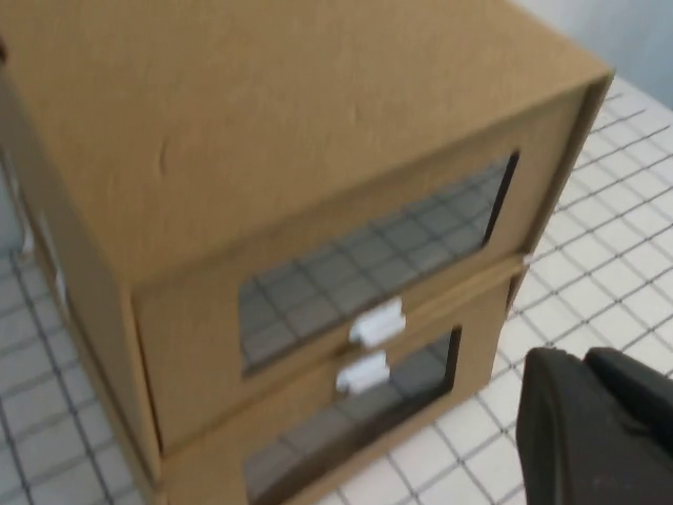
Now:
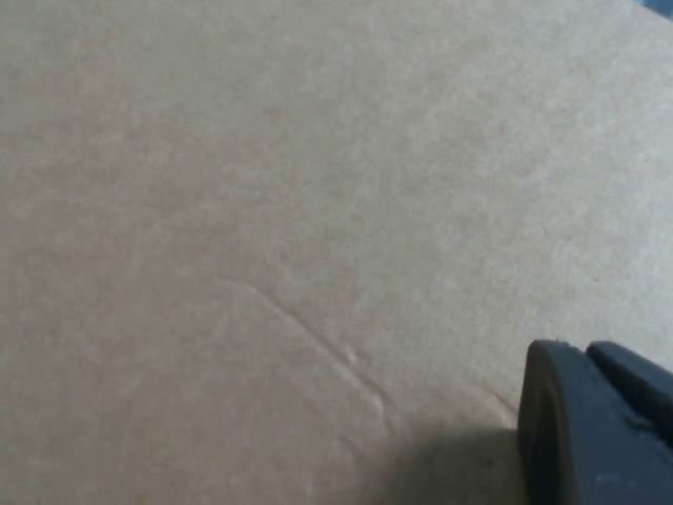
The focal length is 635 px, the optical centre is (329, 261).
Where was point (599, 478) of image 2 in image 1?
on the gripper
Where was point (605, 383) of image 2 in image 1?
on the gripper
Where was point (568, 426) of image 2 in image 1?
on the gripper
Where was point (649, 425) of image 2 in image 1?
on the gripper
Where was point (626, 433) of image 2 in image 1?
on the gripper
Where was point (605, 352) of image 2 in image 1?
on the gripper
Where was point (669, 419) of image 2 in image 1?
on the gripper
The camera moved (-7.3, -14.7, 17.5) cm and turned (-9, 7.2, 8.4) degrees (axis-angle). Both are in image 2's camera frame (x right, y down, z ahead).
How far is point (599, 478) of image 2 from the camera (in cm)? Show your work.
In image 1: it moves with the camera, so can't triangulate
Depth: about 7.3 cm
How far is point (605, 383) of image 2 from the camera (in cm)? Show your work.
In image 1: it moves with the camera, so can't triangulate
Depth: about 9.8 cm
